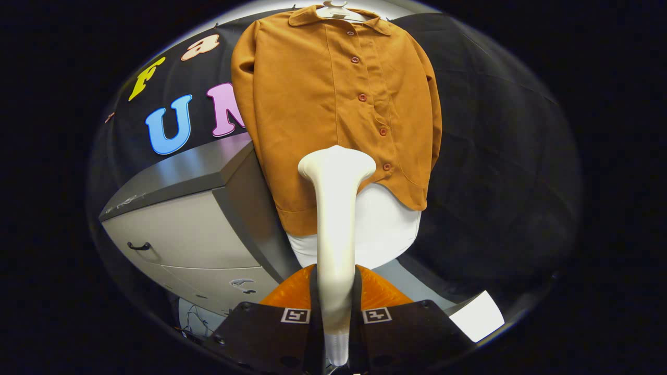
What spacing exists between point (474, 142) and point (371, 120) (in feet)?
1.83

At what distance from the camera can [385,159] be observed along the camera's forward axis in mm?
317

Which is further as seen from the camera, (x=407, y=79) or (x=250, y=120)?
(x=407, y=79)

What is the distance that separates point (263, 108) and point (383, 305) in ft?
1.00

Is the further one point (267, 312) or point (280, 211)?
point (280, 211)

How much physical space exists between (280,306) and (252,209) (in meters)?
0.16

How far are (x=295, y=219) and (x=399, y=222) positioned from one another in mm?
258

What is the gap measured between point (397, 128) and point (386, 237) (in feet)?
1.00

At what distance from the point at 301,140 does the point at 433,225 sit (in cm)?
87.7

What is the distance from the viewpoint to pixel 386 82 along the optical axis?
0.25m

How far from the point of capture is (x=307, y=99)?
0.773 feet

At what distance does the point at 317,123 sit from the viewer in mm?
261

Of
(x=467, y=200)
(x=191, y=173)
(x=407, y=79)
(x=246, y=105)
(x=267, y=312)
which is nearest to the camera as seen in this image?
(x=267, y=312)

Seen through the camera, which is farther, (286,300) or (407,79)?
(407,79)

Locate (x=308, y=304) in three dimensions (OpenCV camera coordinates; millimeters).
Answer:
(-16, 72, 77)

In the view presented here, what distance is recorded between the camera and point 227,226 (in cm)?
15.9

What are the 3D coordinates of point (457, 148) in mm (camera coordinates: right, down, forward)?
(531, -232, 594)

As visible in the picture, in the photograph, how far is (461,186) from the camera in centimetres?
63.0

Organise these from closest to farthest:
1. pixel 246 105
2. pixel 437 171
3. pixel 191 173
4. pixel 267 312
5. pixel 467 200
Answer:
pixel 267 312 < pixel 191 173 < pixel 246 105 < pixel 467 200 < pixel 437 171

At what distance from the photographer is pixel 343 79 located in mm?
232

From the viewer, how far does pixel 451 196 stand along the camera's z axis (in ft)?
2.27

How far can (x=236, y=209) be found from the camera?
0.500 ft

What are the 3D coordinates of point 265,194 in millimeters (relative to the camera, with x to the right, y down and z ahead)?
(-126, 0, 280)
